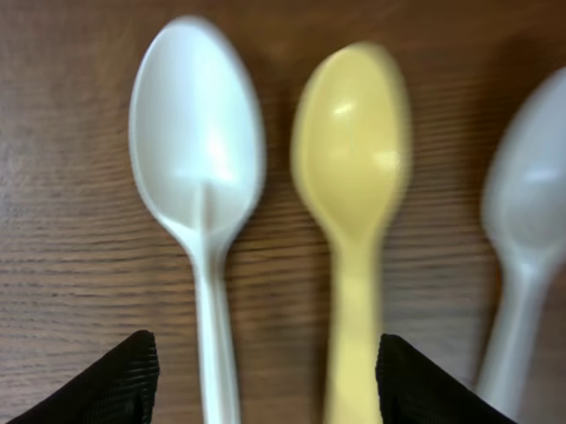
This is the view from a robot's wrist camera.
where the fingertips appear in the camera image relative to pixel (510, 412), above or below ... above
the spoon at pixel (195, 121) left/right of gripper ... left
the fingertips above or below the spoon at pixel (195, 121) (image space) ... below
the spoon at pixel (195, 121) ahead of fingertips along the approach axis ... 3.8 centimetres
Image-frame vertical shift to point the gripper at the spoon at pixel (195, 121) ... up
